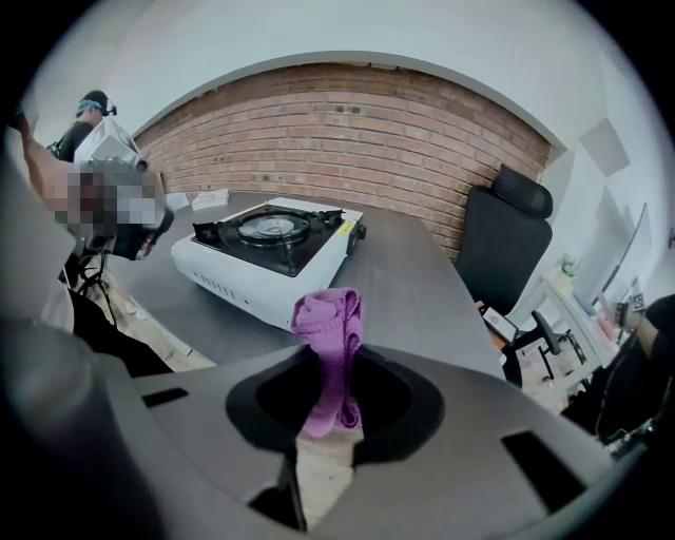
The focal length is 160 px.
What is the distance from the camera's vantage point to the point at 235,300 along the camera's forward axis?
0.595ft

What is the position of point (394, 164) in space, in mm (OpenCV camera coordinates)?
(274, -478, 642)

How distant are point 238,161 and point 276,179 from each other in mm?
291

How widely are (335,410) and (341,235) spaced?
24.1 cm

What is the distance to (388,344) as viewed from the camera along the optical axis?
204 mm

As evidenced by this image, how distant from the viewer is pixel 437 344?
20.7 cm

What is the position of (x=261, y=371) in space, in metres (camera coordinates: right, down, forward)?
(-0.035, 0.049, 0.063)

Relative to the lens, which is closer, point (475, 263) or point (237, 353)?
point (237, 353)

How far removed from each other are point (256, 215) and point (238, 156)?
818 millimetres

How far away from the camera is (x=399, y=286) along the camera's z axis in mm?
307

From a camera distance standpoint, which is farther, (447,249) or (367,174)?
(447,249)

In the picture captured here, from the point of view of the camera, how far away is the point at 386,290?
11.58 inches

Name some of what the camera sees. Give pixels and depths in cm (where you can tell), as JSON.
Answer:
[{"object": "cloth", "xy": [328, 352], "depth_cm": 8.9}, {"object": "black office chair", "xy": [505, 237]}]

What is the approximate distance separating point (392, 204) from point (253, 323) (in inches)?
30.88

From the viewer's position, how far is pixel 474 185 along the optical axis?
0.586 metres

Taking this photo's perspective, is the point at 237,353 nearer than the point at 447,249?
Yes

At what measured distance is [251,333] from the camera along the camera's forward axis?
0.635 feet

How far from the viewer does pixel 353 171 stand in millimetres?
702
